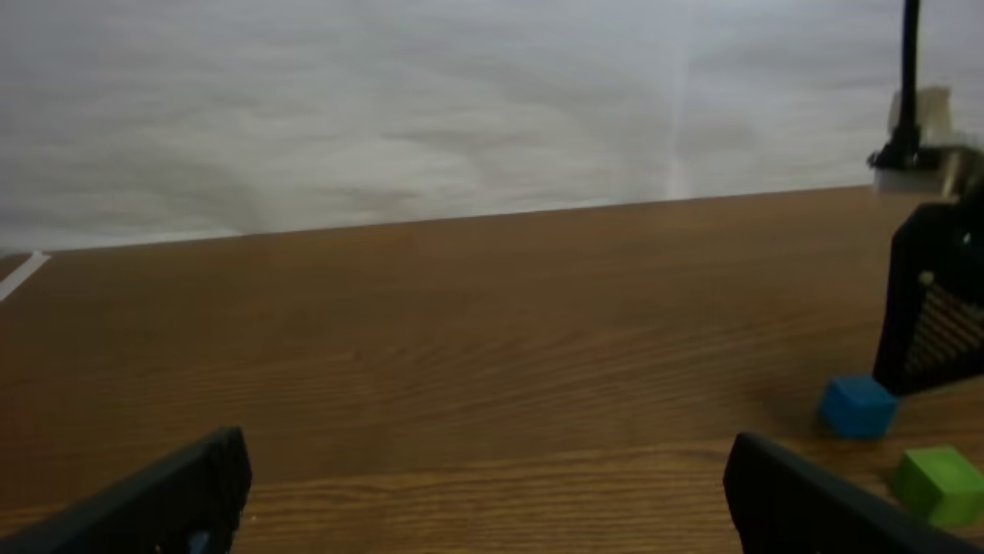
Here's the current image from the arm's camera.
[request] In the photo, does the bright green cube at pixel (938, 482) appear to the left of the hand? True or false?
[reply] false
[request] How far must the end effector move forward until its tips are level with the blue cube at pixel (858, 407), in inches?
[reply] 6.8in
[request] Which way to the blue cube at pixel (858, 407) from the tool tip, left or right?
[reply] right
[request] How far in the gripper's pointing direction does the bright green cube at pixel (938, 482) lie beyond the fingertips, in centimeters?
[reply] 12.0cm
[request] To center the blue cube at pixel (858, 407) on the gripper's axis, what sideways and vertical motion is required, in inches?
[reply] right by 8.4in / down by 4.9in
